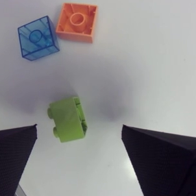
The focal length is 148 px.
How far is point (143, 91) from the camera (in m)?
0.131
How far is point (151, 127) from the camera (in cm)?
12.9
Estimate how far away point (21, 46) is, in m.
0.121
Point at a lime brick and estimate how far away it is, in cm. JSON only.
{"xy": [68, 119], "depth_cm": 10.7}
